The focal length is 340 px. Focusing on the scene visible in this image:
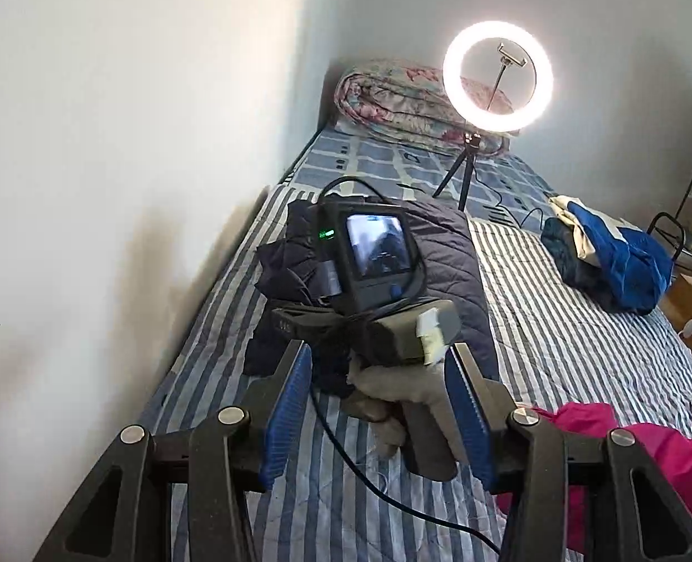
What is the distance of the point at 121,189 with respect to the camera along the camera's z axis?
8.35 inches

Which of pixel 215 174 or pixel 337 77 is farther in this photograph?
pixel 337 77

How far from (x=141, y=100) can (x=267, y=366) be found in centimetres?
27.4

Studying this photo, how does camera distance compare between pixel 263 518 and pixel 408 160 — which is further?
pixel 408 160

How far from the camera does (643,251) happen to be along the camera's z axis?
22.29 inches

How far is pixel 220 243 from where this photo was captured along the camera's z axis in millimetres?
487

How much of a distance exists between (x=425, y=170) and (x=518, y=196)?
33.5cm

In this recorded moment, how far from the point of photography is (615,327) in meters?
0.504

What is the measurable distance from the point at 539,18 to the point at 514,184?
1.022 m

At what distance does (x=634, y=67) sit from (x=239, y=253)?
2.233 m

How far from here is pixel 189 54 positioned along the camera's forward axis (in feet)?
0.771

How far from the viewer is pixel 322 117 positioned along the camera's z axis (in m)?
1.183

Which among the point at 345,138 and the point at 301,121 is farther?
the point at 345,138

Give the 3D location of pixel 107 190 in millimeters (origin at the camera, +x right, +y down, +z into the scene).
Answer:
(-171, -60, 194)

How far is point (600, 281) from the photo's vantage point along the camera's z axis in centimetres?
55.6

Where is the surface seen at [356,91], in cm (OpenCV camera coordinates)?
(2.8, -67.1, 108.7)

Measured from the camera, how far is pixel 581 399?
14.54 inches

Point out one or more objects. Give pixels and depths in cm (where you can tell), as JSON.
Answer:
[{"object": "black cable", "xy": [374, 490]}, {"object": "folded floral quilt", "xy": [402, 101], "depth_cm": 109.9}, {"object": "jacket", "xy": [452, 246]}, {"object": "lit ring light", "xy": [497, 73]}, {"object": "white wall", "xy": [96, 190], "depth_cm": 18.1}]
